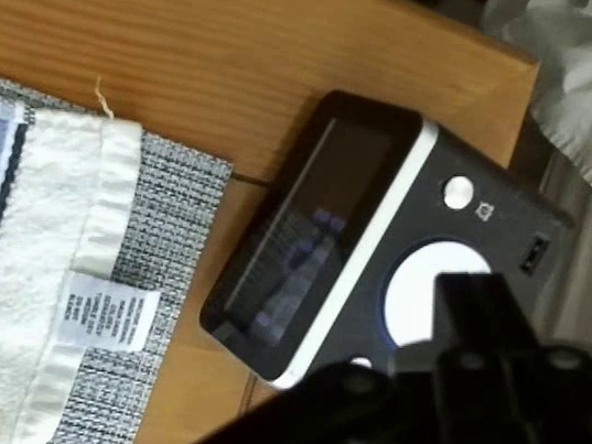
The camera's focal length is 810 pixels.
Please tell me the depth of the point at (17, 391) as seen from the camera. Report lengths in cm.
27.8 cm
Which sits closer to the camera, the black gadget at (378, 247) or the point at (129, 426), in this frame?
the black gadget at (378, 247)
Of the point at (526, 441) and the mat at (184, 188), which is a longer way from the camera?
the mat at (184, 188)
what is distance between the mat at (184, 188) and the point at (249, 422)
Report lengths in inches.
7.2 in
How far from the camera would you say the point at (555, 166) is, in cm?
67.4 cm
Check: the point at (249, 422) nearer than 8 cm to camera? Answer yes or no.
no
